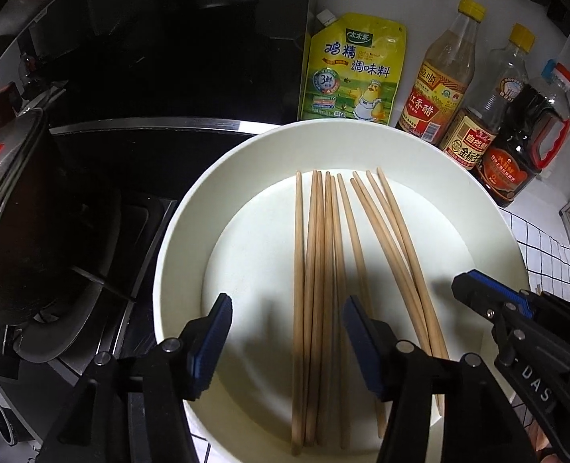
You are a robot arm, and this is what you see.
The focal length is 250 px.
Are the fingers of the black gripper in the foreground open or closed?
They are open.
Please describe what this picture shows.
A black robotic gripper is positioned over a large white bowl holding several chopsticks, with condiment bottles and a yellow-green seasoning packet behind it and black kitchen equipment to the left.
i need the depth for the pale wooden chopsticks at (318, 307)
Roughly 17.1cm
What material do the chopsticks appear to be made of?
They appear to be made of wood or bamboo.
